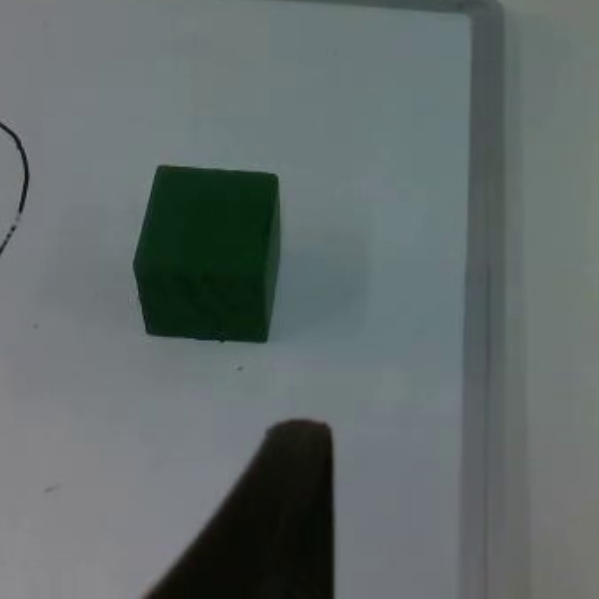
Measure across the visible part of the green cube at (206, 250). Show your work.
True size ≈ 6.9 cm
Edges: (201, 340), (212, 168)
Apparent size = sqrt((212 - 201)^2 + (340 - 168)^2) = 172 px
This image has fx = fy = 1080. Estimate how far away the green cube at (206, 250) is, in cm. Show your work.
Distance from the camera = focal length * true size / apparent size = 1080 * 6.9 / 172 = 43.3 cm
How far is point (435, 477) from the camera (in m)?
0.398
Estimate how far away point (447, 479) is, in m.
0.398
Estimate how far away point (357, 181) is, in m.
0.492
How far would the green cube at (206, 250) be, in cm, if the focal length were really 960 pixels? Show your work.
Distance from the camera = focal length * true size / apparent size = 960 * 6.9 / 172 = 38.5 cm
